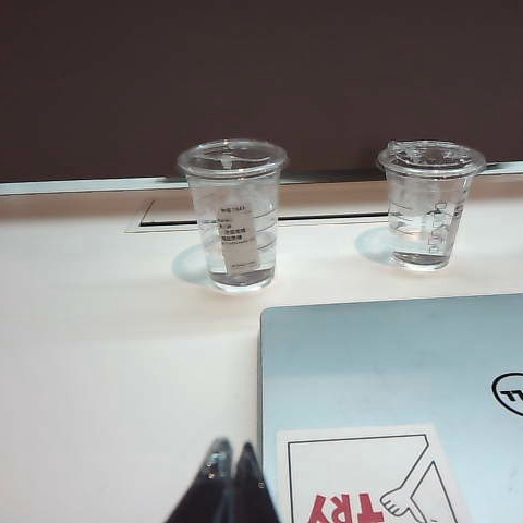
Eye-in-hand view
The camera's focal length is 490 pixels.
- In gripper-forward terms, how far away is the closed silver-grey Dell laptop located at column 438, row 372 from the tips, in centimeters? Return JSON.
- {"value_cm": 18.7}
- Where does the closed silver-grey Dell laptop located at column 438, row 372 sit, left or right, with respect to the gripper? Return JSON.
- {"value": "right"}
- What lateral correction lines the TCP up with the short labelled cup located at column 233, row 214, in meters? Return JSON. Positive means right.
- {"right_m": -0.036}
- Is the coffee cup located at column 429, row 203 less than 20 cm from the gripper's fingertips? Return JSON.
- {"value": false}
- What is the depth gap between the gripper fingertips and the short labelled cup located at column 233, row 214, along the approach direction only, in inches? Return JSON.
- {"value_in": 12.6}
